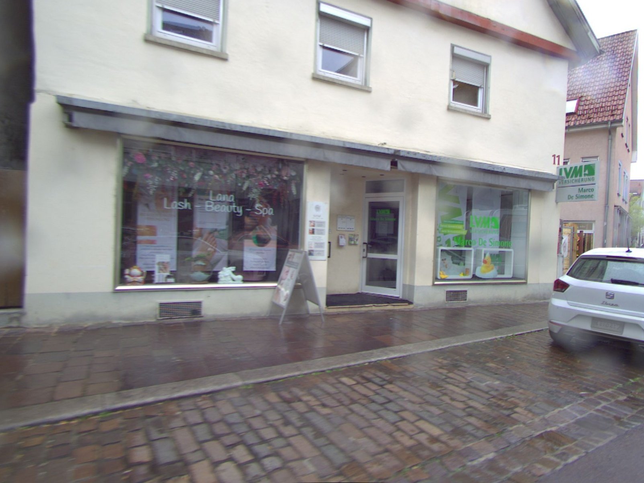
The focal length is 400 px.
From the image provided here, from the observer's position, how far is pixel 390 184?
33.2 feet

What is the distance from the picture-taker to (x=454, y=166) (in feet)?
26.2

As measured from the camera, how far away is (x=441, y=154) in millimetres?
7953

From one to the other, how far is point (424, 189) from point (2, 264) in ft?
22.9

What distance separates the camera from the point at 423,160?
7686 millimetres

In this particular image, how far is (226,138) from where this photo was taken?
624 centimetres

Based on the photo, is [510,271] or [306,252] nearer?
[306,252]

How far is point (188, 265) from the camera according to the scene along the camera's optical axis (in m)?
7.33

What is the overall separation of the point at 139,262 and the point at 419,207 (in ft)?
17.1

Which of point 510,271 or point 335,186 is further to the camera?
point 510,271

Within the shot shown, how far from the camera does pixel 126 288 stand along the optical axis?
594 centimetres

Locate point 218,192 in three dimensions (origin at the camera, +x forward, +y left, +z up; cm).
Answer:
(702, 179, 81)

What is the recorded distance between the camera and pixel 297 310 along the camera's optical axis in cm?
701

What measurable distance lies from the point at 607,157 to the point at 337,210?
15033 mm

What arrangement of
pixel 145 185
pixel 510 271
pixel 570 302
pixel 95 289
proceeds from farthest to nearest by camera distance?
pixel 510 271
pixel 145 185
pixel 95 289
pixel 570 302

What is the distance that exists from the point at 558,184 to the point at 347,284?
5.68 m

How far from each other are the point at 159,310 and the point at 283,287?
6.10ft

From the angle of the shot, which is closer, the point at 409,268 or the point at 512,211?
the point at 409,268

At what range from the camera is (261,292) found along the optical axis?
675 centimetres

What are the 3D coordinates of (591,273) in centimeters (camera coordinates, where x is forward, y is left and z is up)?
(507, -358, -41)

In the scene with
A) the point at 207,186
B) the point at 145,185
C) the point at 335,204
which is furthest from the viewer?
the point at 335,204

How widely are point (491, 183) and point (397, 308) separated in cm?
375

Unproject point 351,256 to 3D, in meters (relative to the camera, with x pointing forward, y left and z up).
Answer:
(8.84, -0.66, -0.32)
